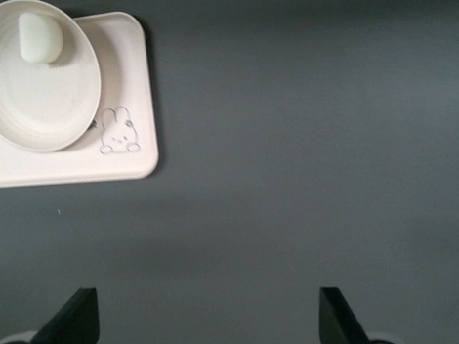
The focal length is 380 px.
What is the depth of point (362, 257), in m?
0.503
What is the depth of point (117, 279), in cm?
56.5
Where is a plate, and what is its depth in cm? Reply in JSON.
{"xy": [40, 105], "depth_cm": 53.6}
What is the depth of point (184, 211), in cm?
53.2
